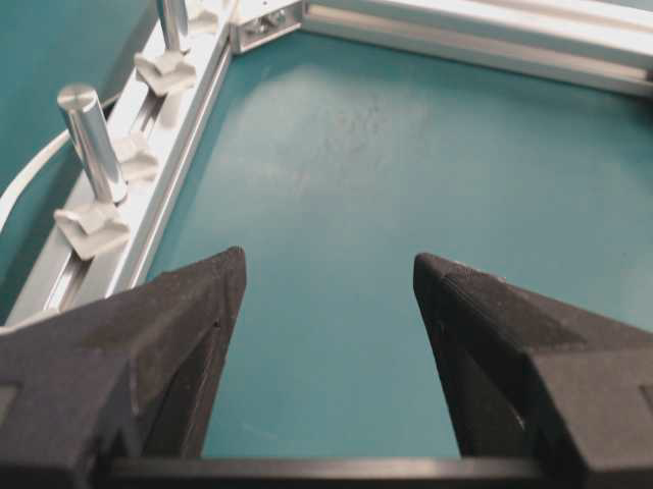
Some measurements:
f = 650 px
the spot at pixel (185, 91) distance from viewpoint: 11 inches
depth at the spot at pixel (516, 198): 11 inches
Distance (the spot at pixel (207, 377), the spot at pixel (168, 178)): 5 inches
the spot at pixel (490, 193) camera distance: 11 inches
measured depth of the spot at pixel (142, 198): 9 inches
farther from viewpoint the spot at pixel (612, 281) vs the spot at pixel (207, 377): the spot at pixel (612, 281)
